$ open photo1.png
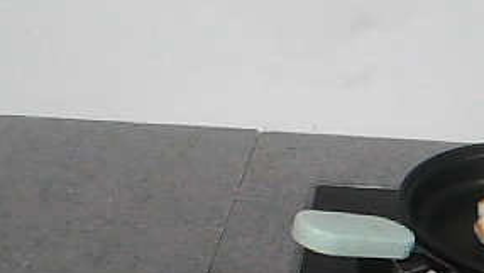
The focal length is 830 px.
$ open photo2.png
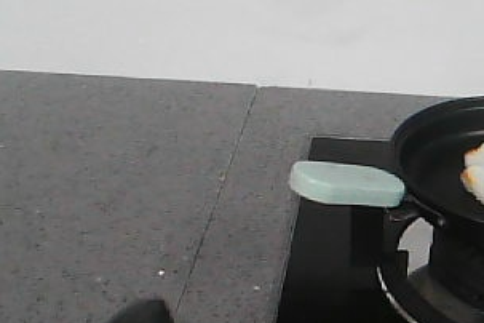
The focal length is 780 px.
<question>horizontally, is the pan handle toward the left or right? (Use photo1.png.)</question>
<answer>right</answer>
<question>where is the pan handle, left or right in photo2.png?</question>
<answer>right</answer>
